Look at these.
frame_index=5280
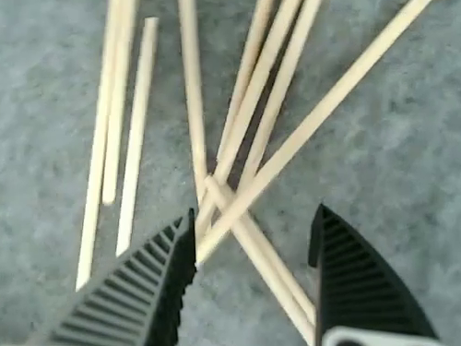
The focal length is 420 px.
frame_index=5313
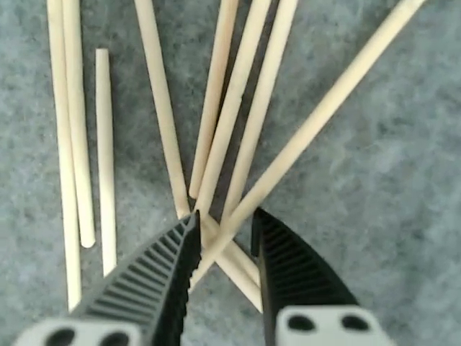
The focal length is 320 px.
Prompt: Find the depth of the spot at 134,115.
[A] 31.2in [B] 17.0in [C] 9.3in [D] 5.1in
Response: D

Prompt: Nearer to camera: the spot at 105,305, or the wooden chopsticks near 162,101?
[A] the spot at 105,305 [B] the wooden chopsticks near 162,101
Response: A

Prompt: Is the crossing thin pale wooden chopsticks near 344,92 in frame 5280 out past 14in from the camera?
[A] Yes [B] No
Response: B

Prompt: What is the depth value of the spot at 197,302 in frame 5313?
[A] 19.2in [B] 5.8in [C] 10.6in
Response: B

